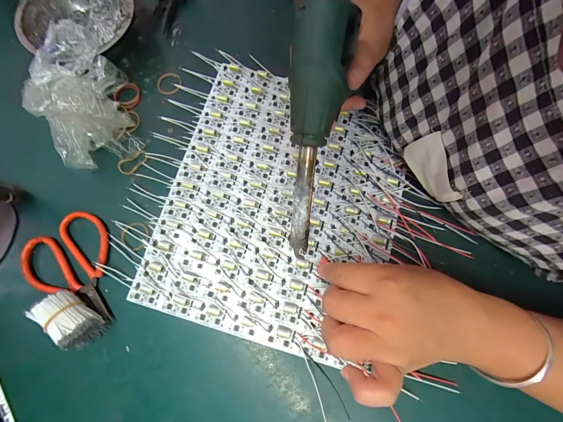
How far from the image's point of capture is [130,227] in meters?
0.267

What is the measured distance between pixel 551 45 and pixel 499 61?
0.074 ft

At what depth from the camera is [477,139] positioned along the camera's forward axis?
0.585 ft

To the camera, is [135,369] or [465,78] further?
[135,369]

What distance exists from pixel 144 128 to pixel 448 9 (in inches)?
11.88

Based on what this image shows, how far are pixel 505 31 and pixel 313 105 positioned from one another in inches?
4.72

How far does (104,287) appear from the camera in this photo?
0.256 m

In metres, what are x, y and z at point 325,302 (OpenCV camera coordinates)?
(0.034, 0.071, 0.197)

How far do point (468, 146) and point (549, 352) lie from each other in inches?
5.91

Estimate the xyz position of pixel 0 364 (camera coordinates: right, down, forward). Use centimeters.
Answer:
(-26.6, 14.5, 24.1)

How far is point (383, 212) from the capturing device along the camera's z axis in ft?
0.894

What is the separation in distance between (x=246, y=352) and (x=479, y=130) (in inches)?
10.38

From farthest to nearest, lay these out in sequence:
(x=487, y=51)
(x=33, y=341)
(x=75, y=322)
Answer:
(x=33, y=341) > (x=75, y=322) > (x=487, y=51)

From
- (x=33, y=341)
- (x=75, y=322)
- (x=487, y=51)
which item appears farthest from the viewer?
(x=33, y=341)

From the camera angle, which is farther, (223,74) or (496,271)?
(223,74)

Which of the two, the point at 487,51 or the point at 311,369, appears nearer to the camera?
the point at 487,51

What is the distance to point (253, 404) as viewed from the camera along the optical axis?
234 millimetres

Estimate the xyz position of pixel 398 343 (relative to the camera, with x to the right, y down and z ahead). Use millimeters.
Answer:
(80, 90, 174)

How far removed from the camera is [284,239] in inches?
10.50

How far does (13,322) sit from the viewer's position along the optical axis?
251 mm

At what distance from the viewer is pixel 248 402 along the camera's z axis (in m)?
0.234

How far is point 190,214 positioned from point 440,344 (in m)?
0.246

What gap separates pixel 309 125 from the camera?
0.579 feet
